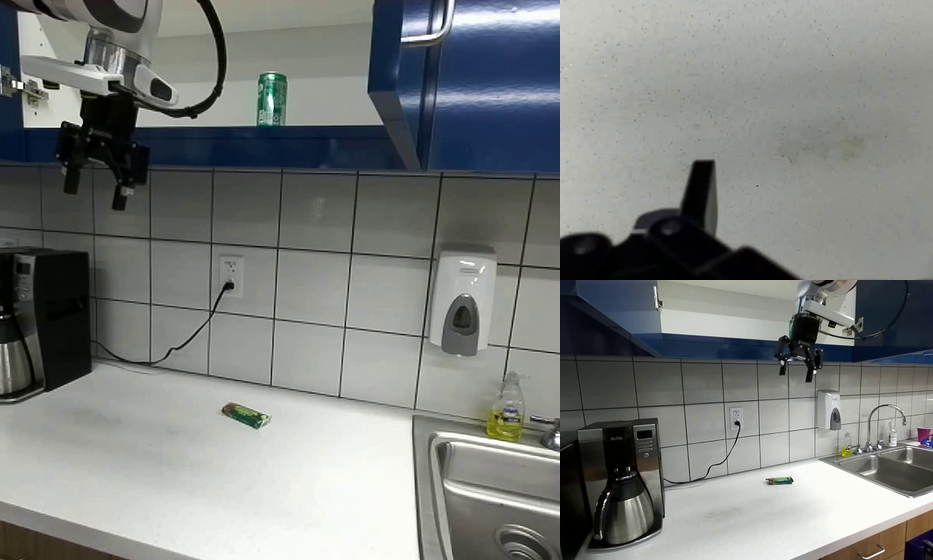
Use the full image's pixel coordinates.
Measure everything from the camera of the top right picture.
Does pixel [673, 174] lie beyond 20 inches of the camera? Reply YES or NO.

YES

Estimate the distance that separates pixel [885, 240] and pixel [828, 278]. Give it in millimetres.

around 111 millimetres

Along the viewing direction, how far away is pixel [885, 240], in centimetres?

around 80.4 centimetres

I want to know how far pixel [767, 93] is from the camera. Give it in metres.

around 0.665 metres

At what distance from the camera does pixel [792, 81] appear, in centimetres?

around 66.7 centimetres

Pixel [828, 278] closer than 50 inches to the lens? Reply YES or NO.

YES

